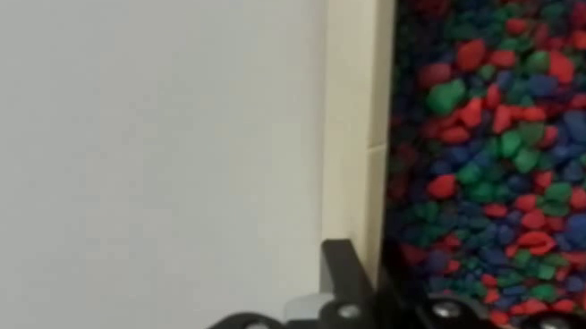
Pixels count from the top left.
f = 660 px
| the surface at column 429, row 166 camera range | 212 mm |
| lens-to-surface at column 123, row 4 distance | 198 mm |
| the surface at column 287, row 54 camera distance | 208 mm |
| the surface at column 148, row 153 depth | 207 mm |
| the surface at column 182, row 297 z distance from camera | 218 mm |
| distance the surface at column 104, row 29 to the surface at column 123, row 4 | 9 mm |
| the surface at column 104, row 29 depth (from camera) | 199 mm |
